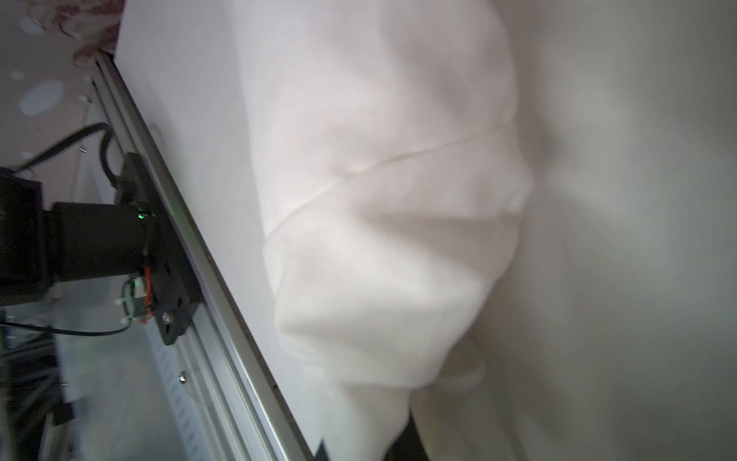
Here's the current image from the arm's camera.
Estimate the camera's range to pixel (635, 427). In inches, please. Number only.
3.1
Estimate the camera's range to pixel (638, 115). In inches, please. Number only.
2.9
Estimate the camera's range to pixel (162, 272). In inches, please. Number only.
9.0
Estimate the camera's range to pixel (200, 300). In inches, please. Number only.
8.5
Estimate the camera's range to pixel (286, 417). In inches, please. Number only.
6.6
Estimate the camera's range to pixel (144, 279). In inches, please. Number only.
9.4
